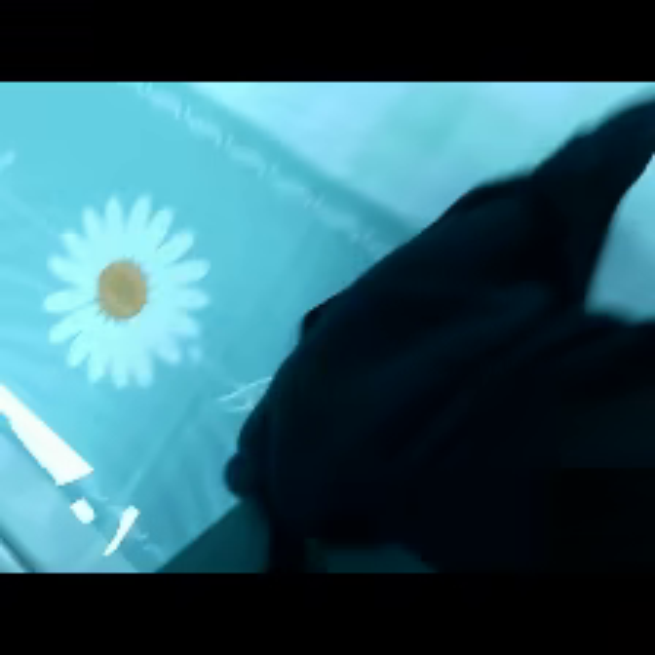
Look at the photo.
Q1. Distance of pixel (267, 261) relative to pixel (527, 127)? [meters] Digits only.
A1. 0.15

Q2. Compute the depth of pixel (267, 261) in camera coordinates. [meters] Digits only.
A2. 0.38

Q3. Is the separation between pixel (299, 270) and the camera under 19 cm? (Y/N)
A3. N

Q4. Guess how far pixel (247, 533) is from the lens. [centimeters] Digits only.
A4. 15

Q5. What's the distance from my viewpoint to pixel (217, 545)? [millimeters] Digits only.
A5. 144

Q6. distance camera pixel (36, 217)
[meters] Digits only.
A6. 0.44

